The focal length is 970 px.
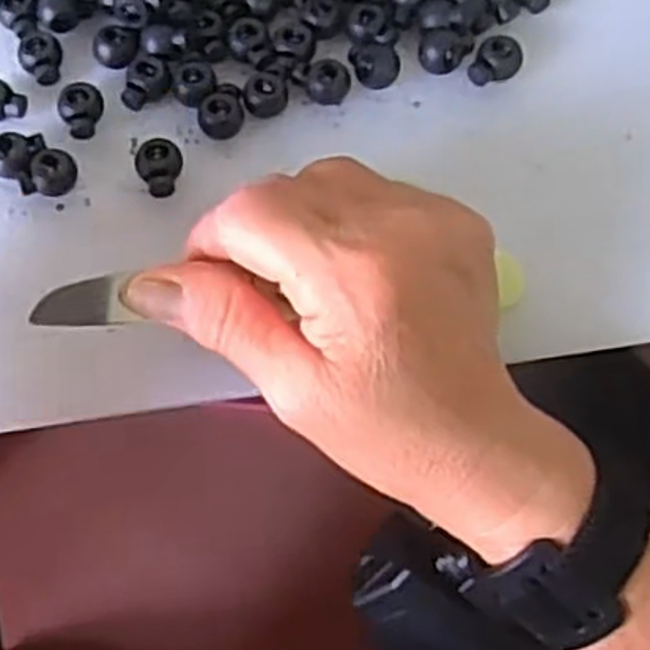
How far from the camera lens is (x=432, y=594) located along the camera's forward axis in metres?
0.34

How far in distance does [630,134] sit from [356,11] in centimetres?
11.7

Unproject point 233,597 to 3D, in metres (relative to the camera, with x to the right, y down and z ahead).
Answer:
(-0.092, 0.266, 0.982)

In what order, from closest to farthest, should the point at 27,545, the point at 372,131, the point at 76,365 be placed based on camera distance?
the point at 76,365 < the point at 372,131 < the point at 27,545

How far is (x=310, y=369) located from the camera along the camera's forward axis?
0.28 metres

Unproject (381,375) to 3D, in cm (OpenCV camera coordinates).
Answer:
(1.5, 1.3, 27.7)

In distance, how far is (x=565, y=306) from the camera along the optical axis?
0.35 meters

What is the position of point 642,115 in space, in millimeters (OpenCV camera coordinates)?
(122, -82, 381)

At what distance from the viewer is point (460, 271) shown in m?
0.29

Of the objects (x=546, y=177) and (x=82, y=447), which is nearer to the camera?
(x=546, y=177)

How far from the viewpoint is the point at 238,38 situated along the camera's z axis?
0.38 metres

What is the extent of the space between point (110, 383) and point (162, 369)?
19 mm

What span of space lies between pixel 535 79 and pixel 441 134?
46 mm

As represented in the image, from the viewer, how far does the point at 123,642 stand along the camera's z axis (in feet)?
3.22

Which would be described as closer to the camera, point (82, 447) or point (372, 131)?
point (372, 131)

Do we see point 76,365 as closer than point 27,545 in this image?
Yes

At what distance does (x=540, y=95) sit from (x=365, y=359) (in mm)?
164

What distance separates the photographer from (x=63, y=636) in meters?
0.97

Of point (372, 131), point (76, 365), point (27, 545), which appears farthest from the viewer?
point (27, 545)

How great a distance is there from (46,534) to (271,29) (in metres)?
0.72

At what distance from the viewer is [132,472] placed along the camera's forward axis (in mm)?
981

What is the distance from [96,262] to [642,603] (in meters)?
0.21

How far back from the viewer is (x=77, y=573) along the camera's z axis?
974mm
